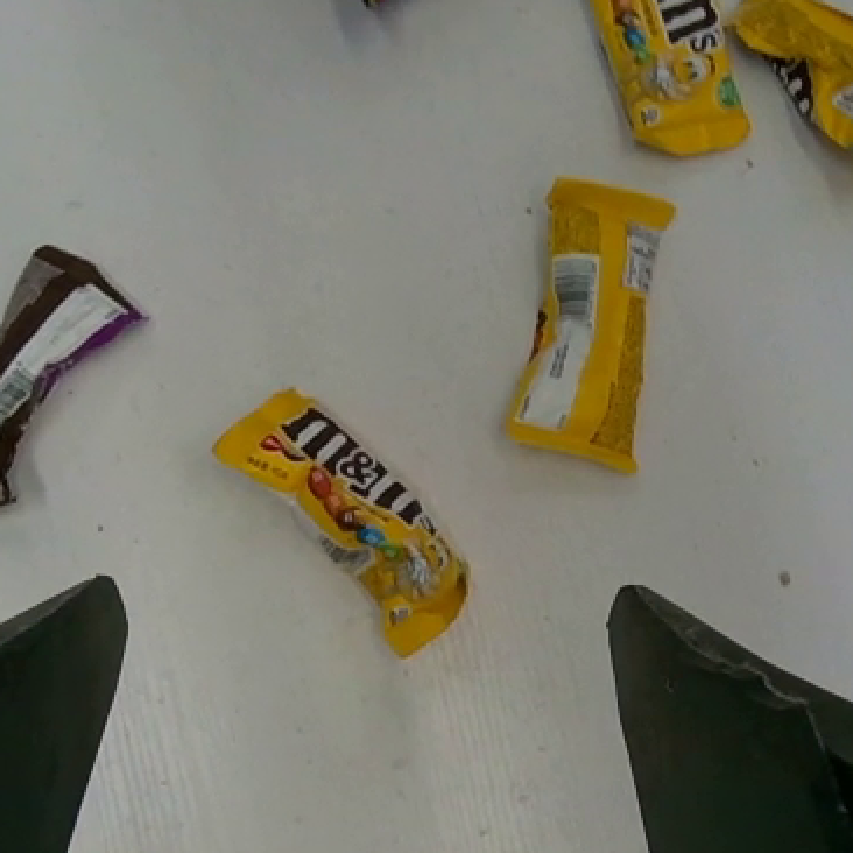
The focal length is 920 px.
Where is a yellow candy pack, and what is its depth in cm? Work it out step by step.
Position in the image: (653, 3)
Edges: (607, 54), (718, 19)
Apparent size = √((718 − 607)² + (54 − 19)²) = 116 px
Real size ≈ 5.6 cm
Distance = focal length × real size / apparent size = 920 × 5.6 / 116 = 44.4 cm
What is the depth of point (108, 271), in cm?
42.5
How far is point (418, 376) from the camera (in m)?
0.43
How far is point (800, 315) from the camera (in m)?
0.45
